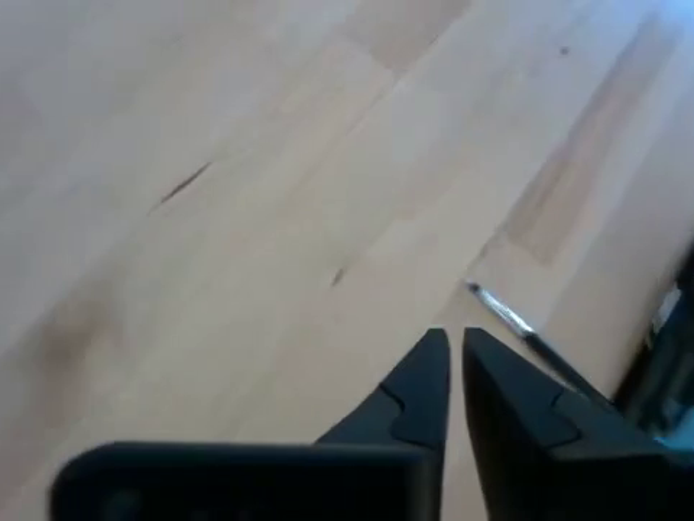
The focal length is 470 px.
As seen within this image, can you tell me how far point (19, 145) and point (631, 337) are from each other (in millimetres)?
314

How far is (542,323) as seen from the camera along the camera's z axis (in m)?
0.227

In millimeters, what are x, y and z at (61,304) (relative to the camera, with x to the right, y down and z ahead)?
(-122, 19, 214)

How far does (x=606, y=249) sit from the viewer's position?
241mm

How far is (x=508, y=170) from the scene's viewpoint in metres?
0.251

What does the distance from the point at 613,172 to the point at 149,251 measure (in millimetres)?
251

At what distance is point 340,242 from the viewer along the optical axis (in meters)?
0.232

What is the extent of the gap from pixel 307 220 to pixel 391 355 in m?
0.077

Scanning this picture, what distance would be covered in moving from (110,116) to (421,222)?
0.162 metres

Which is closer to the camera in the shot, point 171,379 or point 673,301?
point 171,379

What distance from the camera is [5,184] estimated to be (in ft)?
0.750

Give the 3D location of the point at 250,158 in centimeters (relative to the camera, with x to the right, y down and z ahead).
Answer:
(-4.7, -5.1, 24.2)

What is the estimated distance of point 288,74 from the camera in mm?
258

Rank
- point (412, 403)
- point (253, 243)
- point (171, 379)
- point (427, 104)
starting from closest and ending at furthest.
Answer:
1. point (412, 403)
2. point (171, 379)
3. point (253, 243)
4. point (427, 104)

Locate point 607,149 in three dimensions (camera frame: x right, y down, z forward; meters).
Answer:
(0.154, -0.065, 0.260)

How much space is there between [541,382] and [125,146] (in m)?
0.229

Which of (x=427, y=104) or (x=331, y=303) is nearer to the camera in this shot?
(x=331, y=303)

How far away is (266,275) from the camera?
225 millimetres

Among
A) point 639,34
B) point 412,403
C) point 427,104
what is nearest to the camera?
point 412,403

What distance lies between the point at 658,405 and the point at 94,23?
0.344m

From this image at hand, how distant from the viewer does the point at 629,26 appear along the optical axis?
0.290m

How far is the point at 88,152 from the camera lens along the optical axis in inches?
9.30
